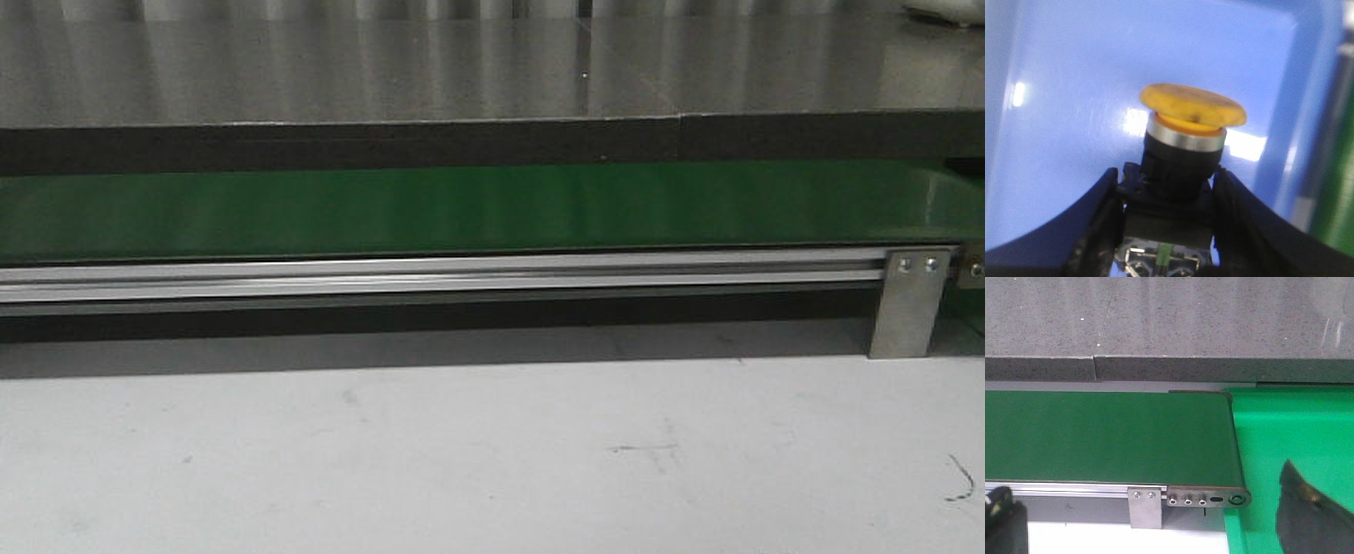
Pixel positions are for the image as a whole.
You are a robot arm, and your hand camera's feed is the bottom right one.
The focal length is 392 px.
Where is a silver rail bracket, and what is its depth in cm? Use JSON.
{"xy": [1146, 507], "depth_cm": 40.2}
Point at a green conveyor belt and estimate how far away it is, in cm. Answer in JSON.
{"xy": [1047, 437], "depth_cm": 44.5}
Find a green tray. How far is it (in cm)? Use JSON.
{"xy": [1335, 437], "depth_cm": 52.6}
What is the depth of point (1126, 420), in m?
0.462
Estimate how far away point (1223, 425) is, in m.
0.450
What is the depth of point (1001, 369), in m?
0.546
